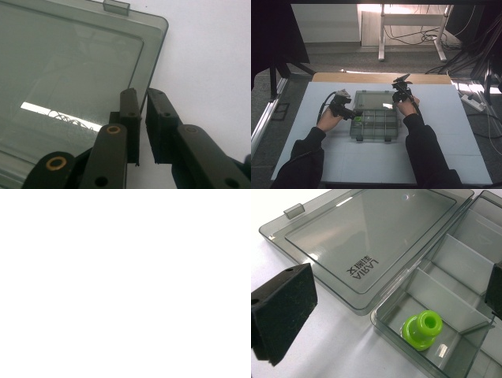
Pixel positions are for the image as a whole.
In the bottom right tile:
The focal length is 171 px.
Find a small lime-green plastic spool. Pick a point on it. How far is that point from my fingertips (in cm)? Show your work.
Where the fingertips would meet: at (397, 276), depth ≈ 10.8 cm
Small lime-green plastic spool: at (422, 329), depth ≈ 10.8 cm
Ahead = object depth - fingertip depth = 10.8 - 10.8 = 0.0 cm
Right of the fingertips ≈ 1.6 cm
Down from the fingertips ≈ 3.4 cm
Distance = √(ahead² + right² + down²) = √(0.0² + 1.6² + 3.4²) = 3.8 cm
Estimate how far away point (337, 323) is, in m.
0.140
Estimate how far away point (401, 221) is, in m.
0.206
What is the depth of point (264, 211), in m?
0.184
